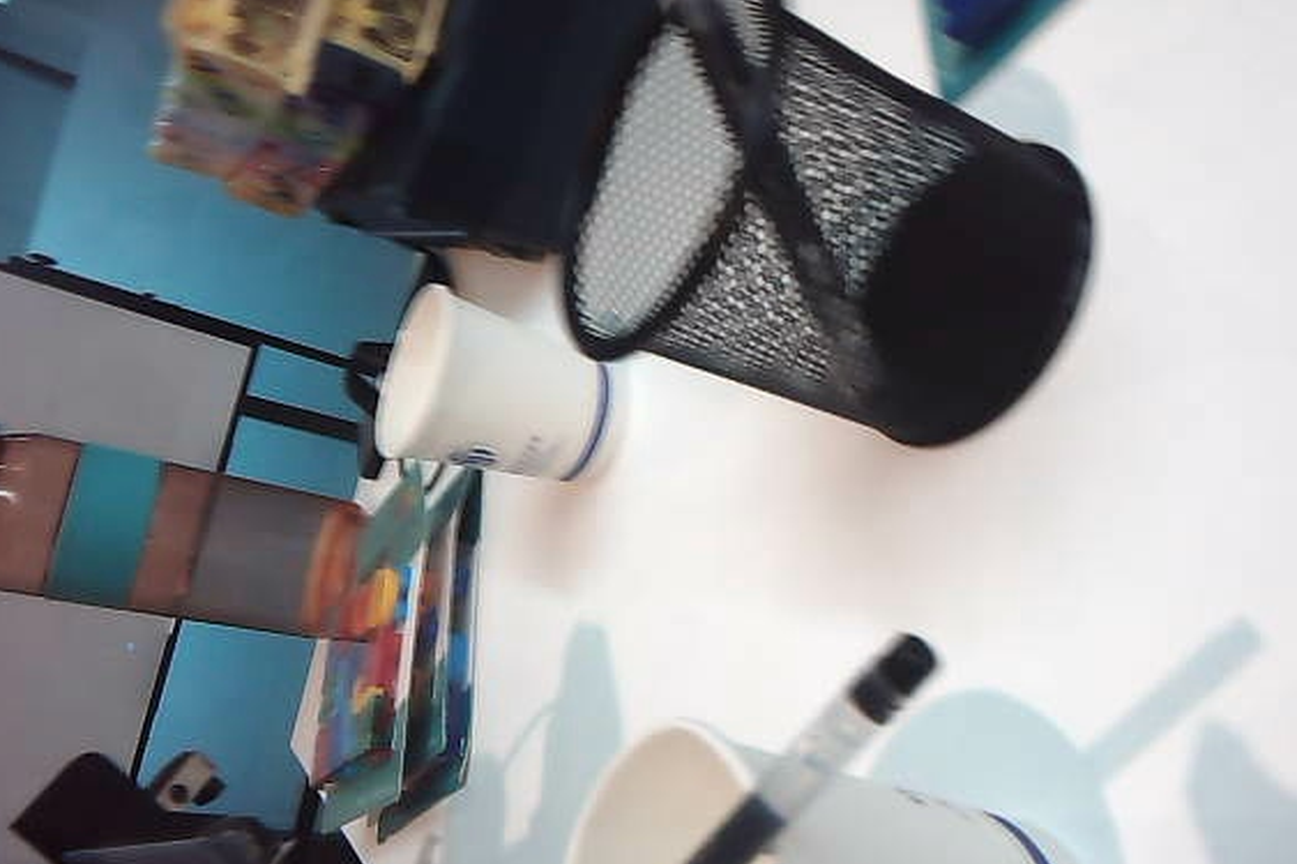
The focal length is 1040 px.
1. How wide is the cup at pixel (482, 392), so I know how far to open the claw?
5.7 centimetres
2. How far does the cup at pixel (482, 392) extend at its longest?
9.9 centimetres
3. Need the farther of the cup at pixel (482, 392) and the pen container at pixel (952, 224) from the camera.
the cup
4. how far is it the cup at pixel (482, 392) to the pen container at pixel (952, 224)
21.6 centimetres
